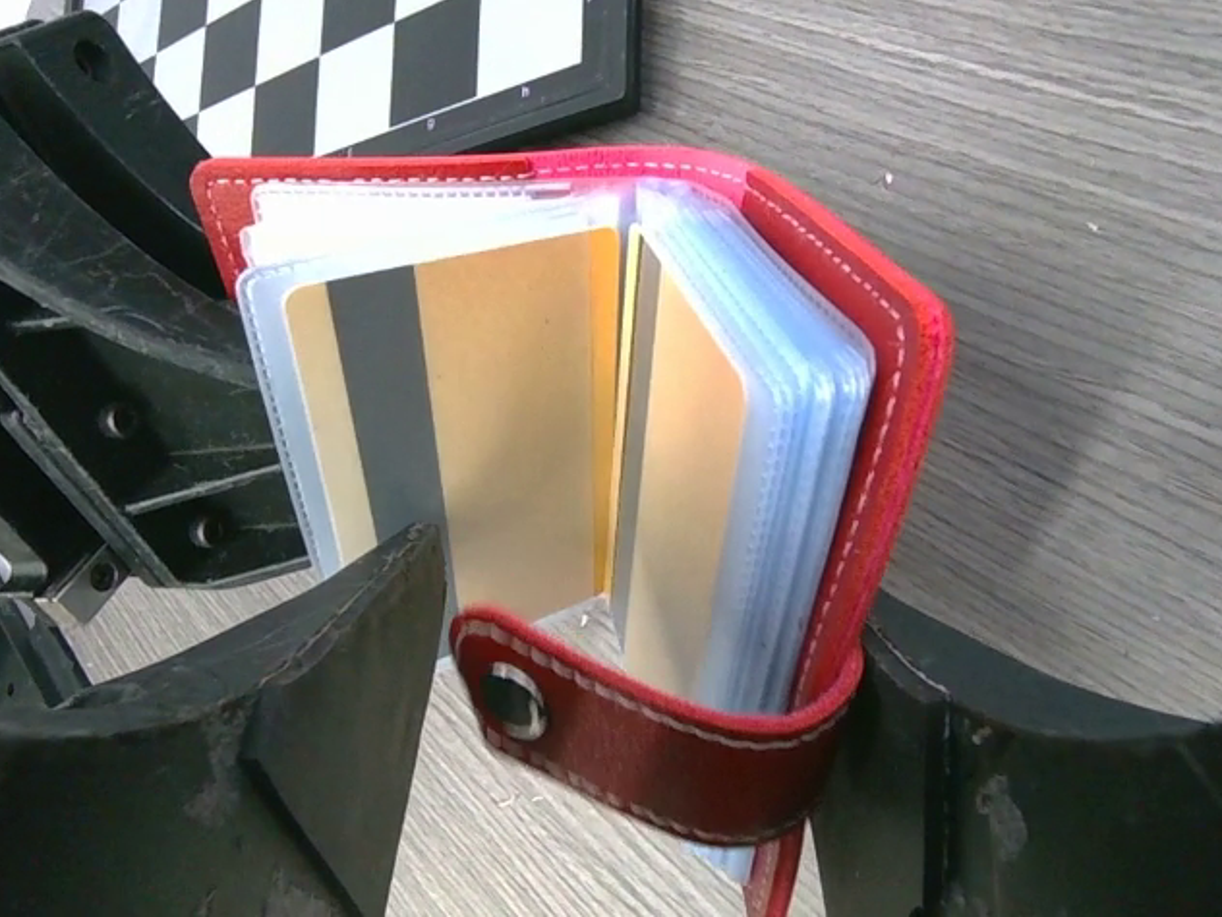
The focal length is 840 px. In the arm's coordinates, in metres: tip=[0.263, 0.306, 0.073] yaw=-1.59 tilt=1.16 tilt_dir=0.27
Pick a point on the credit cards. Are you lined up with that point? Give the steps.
Credit cards: pixel (515, 407)
Going straight down, the gripper lands at: (611, 550)
Offset right in the picture ≈ -0.001 m
Offset up in the picture ≈ 0.022 m
Picture right, in the arm's axes = (cos(yaw), sin(yaw)) = (cos(-1.59), sin(-1.59)) = (-0.019, -1.000)
Picture up, in the arm's axes = (-sin(yaw), cos(yaw)) = (1.000, -0.019)
Move = offset right × picture right + offset up × picture up = -0.001 × (-0.019, -1.000) + 0.022 × (1.000, -0.019) = (0.022, 0.001) m
New position = tip + move = (0.263, 0.306) + (0.022, 0.001) = (0.285, 0.307) m
Distance to move = √(0.022² + 0.001²) = 0.022 m
Lined up (within 0.02 m)? 0.022 ≥ 0.02, so no
